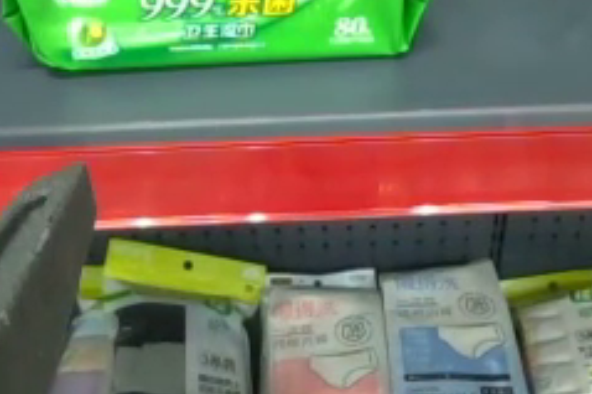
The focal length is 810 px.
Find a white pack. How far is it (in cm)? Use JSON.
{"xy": [325, 348], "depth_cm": 74.8}
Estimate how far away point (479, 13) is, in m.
0.44
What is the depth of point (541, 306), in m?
0.80
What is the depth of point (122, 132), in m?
0.37
